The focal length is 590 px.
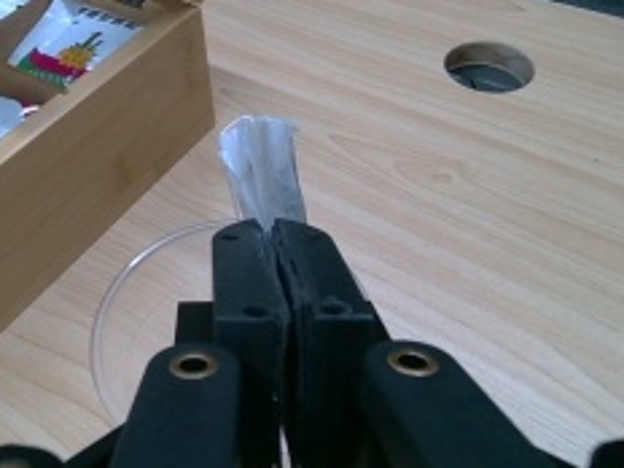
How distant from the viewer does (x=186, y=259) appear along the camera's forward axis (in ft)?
0.881

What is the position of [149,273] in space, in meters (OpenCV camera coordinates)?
(-0.076, 0.018, 0.263)

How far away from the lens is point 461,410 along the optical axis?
0.221ft

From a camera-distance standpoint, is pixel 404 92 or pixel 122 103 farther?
pixel 404 92

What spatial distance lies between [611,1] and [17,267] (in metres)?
1.731

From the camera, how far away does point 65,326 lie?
0.243 metres

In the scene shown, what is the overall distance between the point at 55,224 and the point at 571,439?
219mm

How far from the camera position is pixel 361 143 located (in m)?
0.319

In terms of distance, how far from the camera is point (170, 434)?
0.196ft

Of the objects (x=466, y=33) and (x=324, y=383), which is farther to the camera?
(x=466, y=33)

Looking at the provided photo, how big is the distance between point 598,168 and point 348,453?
10.72 inches

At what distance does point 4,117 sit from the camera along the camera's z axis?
0.228 metres

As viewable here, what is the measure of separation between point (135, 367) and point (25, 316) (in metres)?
0.059

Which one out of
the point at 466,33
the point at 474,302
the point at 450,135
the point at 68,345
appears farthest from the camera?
the point at 466,33

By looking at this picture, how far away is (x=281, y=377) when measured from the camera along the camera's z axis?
0.273 ft

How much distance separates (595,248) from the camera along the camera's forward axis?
11.09 inches

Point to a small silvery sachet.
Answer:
(262,173)

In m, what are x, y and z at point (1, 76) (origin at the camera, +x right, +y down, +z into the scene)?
(-0.140, -0.071, 0.243)
